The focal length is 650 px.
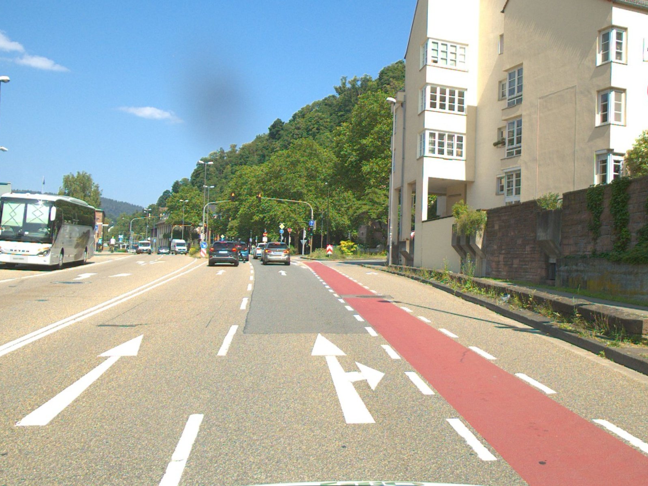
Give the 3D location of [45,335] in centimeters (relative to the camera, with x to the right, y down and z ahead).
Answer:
(-434, 138, 1031)

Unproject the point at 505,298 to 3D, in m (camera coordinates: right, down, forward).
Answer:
(4.40, 1.27, 15.76)

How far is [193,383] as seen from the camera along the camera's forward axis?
274 inches

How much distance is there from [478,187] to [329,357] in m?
33.4

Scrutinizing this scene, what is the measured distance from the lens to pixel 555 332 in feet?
36.5

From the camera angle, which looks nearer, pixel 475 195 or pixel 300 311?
pixel 300 311

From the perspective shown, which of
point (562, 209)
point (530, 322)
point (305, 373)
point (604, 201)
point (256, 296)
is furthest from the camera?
point (562, 209)

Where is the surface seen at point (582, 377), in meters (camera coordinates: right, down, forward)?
(2.98, 1.48, 7.48)

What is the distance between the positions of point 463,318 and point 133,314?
673cm

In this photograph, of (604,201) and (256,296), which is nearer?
(256,296)

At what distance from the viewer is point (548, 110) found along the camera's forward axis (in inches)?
1304

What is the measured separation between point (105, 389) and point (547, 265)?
1996cm

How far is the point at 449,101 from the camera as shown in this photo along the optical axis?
4031cm

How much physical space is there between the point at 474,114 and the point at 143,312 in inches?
1237

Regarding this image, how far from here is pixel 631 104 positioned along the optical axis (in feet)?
97.2

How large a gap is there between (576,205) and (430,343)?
13733mm

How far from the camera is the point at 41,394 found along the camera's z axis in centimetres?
648

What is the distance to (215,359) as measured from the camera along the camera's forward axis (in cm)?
849

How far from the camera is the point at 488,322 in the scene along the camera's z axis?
12.7 metres

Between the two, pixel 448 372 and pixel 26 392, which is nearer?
pixel 26 392

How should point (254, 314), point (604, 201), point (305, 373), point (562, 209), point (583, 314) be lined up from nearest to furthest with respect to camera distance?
point (305, 373), point (583, 314), point (254, 314), point (604, 201), point (562, 209)

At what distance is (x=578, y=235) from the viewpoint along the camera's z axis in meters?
21.5

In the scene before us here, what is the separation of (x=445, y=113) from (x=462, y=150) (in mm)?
2456
